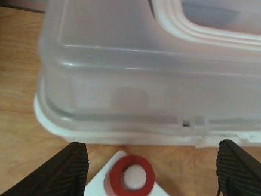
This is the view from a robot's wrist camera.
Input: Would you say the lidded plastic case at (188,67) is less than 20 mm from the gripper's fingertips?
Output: no
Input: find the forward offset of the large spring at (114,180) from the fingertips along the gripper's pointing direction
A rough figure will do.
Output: 3 cm more.
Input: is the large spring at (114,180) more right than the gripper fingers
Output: no
